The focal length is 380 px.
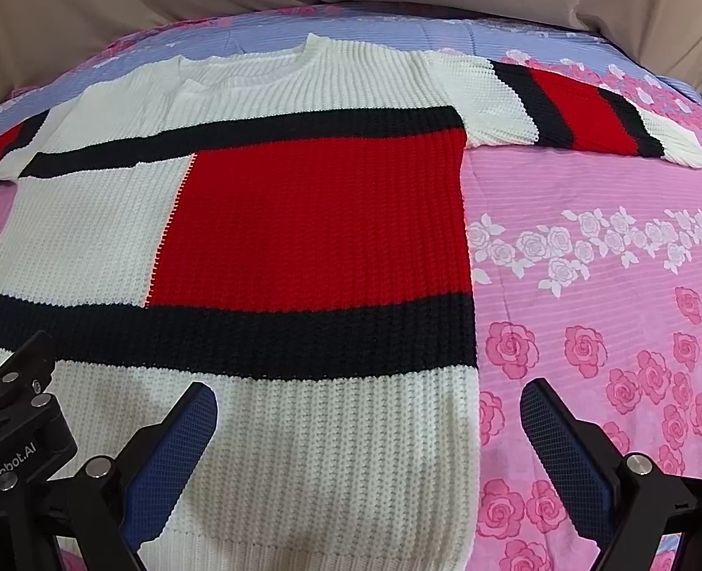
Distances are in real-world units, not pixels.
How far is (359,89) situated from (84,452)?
0.407 meters

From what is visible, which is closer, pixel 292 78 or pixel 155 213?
pixel 155 213

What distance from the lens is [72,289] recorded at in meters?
0.239

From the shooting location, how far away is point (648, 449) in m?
0.170

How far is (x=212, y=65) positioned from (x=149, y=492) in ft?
1.710

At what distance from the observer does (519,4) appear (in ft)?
1.692

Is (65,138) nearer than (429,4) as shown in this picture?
Yes

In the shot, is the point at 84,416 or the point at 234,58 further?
the point at 234,58

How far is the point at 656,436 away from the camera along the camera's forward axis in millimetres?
174

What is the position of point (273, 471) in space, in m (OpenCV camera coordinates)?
(-0.040, 0.094, 0.174)

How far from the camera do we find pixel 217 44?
47.5 cm

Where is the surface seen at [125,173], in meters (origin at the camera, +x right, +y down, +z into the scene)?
(-0.220, -0.107, 0.309)

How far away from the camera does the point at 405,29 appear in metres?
0.477

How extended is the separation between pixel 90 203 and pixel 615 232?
1.553 feet

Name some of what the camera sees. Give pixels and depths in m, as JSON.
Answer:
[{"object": "pink floral cover", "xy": [643, 298], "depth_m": 0.227}]

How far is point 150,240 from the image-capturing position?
10.33 inches

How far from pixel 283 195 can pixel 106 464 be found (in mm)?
242

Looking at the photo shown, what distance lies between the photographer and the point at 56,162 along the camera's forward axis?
33.3 centimetres
